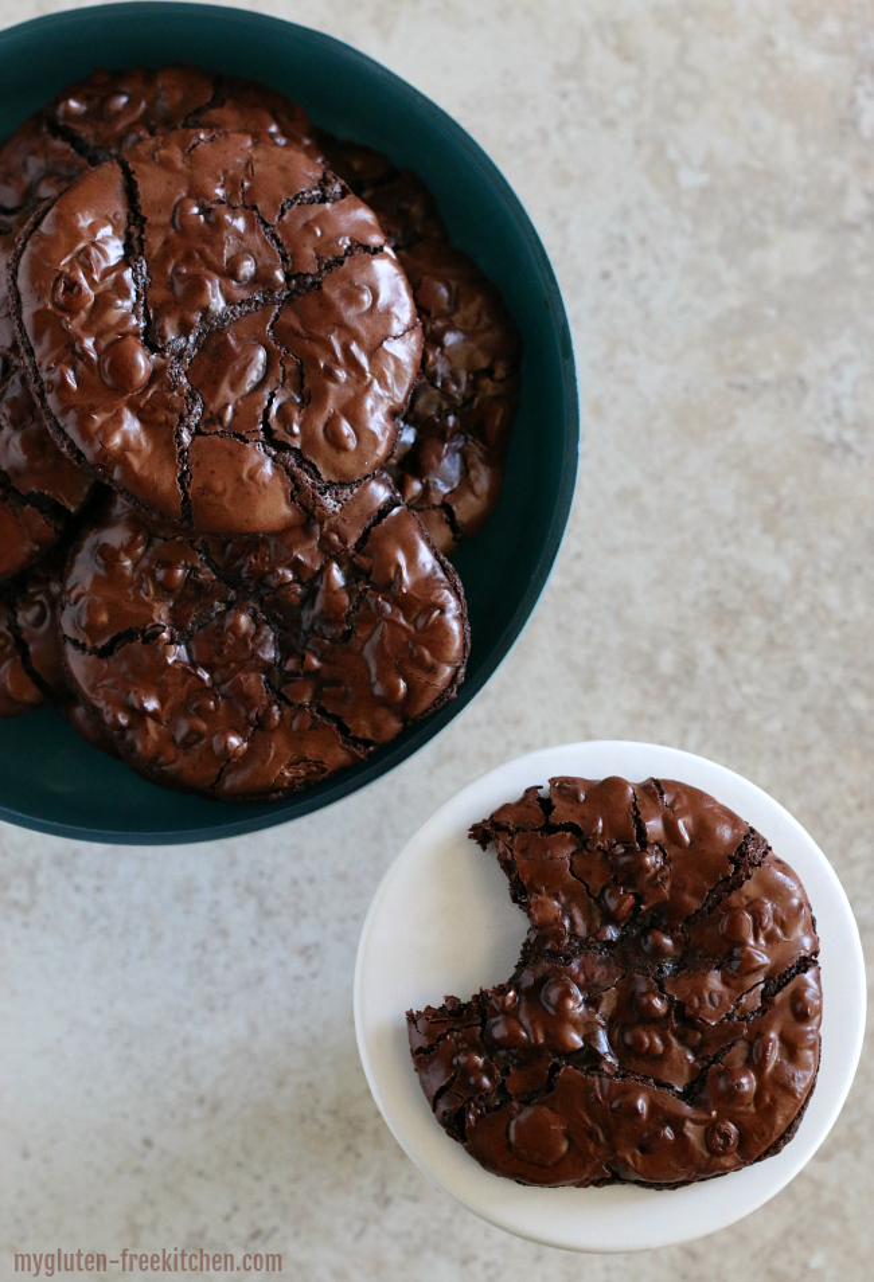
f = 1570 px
Operator: Work out how far the white plate is from the camera's viewpoint. (in millimetres)
Robot: The depth is 359 millimetres.
Operator: How far apart, point to point, are the white plate at [484, 942] and the chocolate cookie at [453, 356] in millimetres?
Robot: I'd say 135 millimetres.
Operator: Can you tell me whether the spot at pixel [808, 159] or the chocolate cookie at [453, 356] is closer to the camera?
Robot: The chocolate cookie at [453, 356].
Operator: Give the 3D distance separating the spot at pixel [711, 453] and the spot at pixel [90, 890]. (in millimetres)
Robot: About 203 millimetres.
Operator: Judging from the image, how far is the spot at pixel [808, 159] from the spot at pixel [362, 403] in millimetres?
Robot: About 171 millimetres.
